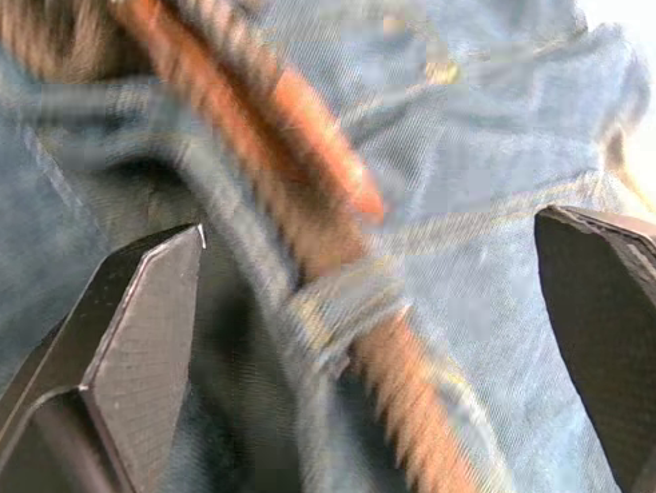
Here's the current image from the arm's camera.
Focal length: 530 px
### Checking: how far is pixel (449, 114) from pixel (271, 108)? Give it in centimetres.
13.0

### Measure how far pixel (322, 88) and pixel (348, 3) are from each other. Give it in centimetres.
5.3

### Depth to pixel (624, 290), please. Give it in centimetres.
7.3

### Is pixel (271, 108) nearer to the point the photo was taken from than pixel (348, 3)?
Yes.

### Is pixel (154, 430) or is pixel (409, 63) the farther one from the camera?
pixel (409, 63)

